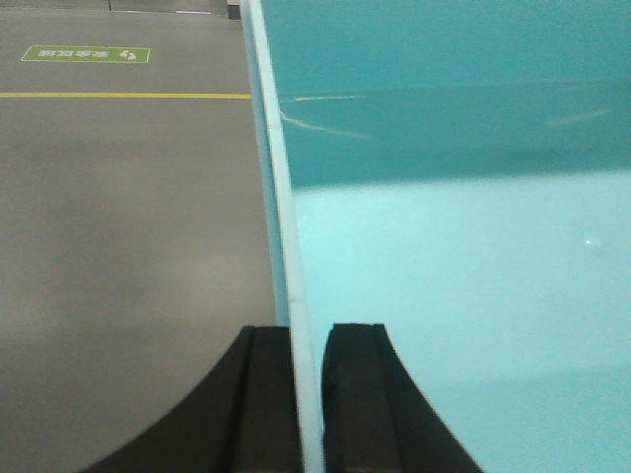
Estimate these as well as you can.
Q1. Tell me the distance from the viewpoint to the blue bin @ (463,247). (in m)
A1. The depth is 0.223 metres.

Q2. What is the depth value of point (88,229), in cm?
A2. The depth is 160.3 centimetres.

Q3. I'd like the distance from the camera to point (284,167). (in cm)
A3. The depth is 13.3 centimetres.

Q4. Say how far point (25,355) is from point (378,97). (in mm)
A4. Somewhere around 1232 millimetres.

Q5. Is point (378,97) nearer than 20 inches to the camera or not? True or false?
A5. True

